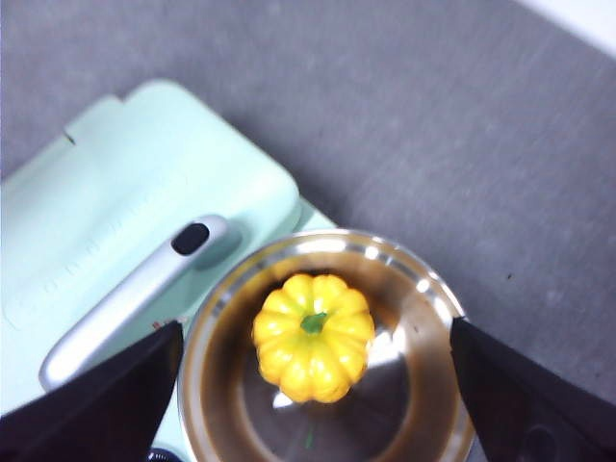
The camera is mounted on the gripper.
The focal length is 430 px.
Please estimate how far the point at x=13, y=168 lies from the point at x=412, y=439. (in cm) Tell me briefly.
Measured in 3D, the distance from the point at x=13, y=168 to the point at x=412, y=439 is 42.6 centimeters.
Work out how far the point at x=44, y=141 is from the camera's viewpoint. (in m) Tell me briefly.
In camera coordinates, the point at x=44, y=141 has a depth of 0.433 meters.
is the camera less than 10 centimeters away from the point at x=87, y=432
Yes
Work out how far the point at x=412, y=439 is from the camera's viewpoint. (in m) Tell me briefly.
Along the camera's viewing axis, the point at x=412, y=439 is 0.260 meters out.
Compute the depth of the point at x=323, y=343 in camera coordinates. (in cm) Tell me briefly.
The point at x=323, y=343 has a depth from the camera of 26.2 centimeters.
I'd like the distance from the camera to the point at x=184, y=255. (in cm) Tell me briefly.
The point at x=184, y=255 is at a depth of 25.7 centimeters.
